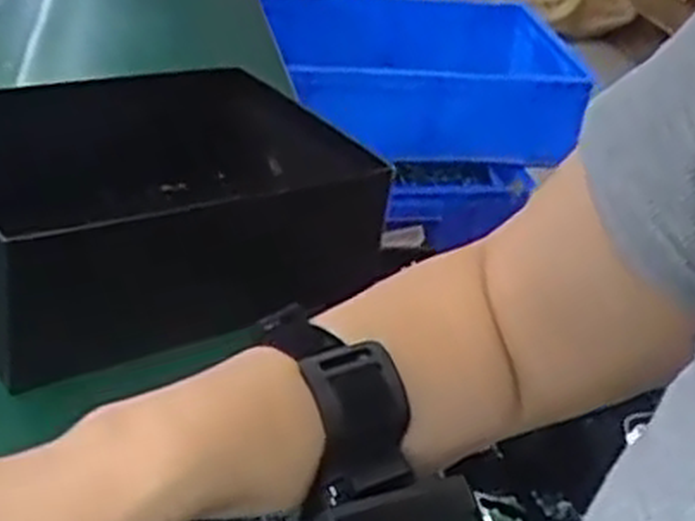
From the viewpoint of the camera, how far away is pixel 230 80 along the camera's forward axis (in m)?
0.636

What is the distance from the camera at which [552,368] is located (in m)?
0.382

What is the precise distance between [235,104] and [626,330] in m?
0.327

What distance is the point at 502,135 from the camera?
129.4 centimetres

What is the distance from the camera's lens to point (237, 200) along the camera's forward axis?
0.490 metres

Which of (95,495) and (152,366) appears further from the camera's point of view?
(152,366)

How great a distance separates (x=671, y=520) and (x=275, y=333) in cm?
17.0

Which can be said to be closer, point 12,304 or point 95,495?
point 95,495

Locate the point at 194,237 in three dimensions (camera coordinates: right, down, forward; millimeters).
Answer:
(-78, -12, 487)

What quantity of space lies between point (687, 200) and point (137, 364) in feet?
1.047

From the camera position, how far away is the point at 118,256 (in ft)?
1.523

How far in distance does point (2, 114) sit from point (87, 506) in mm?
347

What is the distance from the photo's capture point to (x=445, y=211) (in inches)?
51.39

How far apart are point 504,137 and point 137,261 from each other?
0.891 metres

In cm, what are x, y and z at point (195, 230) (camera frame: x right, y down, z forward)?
(-7.7, -1.5, 48.5)

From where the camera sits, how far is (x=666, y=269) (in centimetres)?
29.3

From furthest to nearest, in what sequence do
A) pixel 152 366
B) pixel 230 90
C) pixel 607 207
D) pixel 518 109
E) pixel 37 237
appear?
pixel 518 109, pixel 230 90, pixel 152 366, pixel 37 237, pixel 607 207

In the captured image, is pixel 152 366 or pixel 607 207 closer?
pixel 607 207

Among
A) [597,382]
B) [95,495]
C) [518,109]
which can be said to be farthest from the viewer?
[518,109]

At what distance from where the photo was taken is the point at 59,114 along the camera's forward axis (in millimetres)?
572

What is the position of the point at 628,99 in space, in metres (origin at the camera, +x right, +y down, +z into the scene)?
(0.091, -0.052, 0.313)

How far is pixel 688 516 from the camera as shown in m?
0.224
